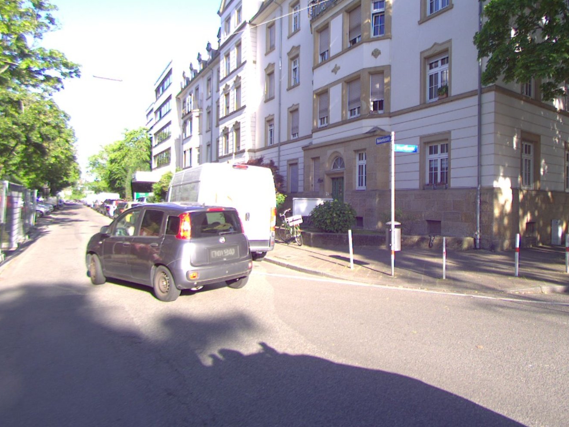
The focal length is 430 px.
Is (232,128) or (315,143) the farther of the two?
(232,128)

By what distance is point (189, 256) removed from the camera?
22.0 feet

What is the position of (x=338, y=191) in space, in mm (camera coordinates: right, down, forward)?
(2668, -1037, 20693)

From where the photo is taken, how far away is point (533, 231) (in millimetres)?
14737

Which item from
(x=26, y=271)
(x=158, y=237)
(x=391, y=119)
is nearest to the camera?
(x=158, y=237)

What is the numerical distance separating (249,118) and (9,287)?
24.3 m

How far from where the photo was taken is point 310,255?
12003 millimetres

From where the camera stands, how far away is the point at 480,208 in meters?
13.2

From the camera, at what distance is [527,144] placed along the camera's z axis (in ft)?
49.3

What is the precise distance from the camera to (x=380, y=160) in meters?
17.3

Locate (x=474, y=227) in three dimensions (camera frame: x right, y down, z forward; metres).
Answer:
(6.27, 0.45, 13.64)

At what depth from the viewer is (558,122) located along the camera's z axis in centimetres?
1548

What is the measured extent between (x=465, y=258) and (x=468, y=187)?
353 centimetres

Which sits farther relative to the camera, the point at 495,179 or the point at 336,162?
the point at 336,162

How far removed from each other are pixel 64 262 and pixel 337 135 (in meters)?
12.6

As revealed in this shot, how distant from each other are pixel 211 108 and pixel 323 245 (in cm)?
3022

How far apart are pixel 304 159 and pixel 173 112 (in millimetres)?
36250

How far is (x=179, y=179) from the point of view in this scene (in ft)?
42.0

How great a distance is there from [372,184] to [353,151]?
2.03m

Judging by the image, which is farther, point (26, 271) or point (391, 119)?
point (391, 119)

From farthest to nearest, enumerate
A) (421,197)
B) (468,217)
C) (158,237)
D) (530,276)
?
(421,197) > (468,217) > (530,276) > (158,237)

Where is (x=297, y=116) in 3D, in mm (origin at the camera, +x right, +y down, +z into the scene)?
(820, -5509, 25255)

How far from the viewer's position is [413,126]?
1626cm
